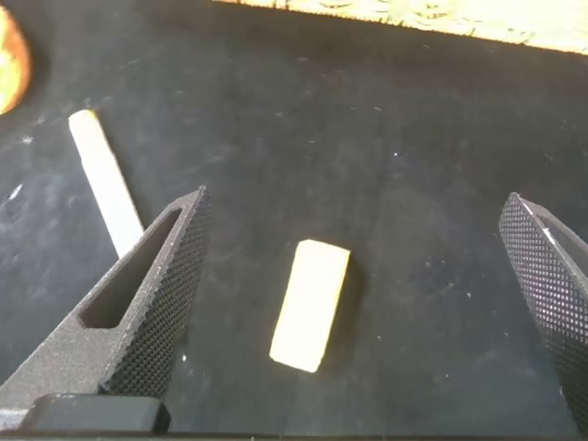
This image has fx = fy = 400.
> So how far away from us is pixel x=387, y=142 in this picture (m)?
Its depth is about 0.231 m.
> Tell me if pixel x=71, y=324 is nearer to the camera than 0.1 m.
yes
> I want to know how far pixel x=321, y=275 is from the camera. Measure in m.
Close to 0.207 m.
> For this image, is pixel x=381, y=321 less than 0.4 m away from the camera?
yes
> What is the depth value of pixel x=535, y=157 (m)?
About 0.213 m from the camera.
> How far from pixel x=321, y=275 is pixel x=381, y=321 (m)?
Roughly 0.056 m in a straight line.
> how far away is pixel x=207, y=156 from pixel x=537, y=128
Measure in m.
~0.195 m
